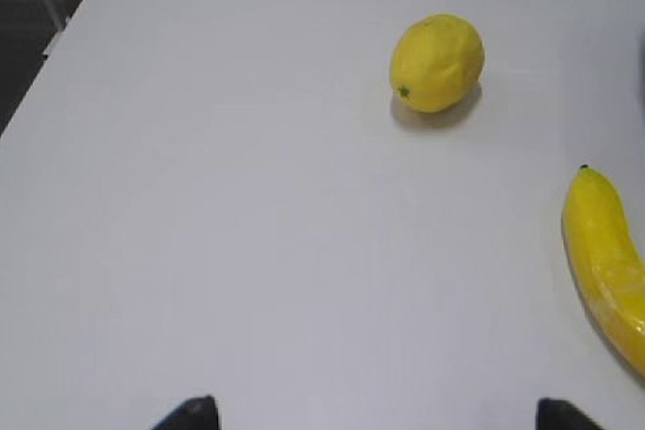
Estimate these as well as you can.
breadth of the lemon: 3 in
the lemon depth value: 18 in
